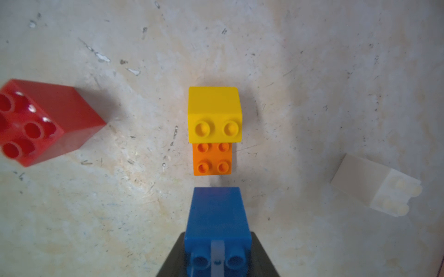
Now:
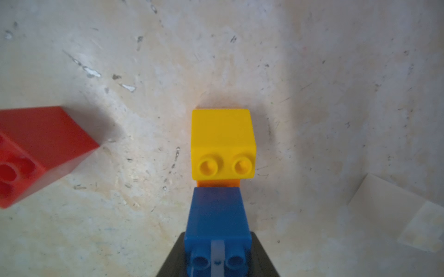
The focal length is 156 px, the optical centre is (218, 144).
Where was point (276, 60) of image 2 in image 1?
[261, 50]
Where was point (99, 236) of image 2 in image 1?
[102, 211]
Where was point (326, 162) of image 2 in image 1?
[308, 142]
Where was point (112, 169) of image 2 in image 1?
[117, 146]
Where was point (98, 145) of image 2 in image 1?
[105, 122]
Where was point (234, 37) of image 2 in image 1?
[225, 30]
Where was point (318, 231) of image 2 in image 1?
[304, 209]
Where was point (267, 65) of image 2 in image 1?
[253, 54]
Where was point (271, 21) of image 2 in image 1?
[256, 17]
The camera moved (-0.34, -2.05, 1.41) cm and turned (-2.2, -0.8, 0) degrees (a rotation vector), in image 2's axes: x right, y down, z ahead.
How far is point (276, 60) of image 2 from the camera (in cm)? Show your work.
Match in image 1: (261, 50)
Lens distortion: small, but non-square pixels can throw off triangulation
Depth ≈ 10.0 cm
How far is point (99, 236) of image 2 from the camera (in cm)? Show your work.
Match in image 1: (102, 211)
Lens distortion: small, but non-square pixels can throw off triangulation
Depth ≈ 12.9 cm
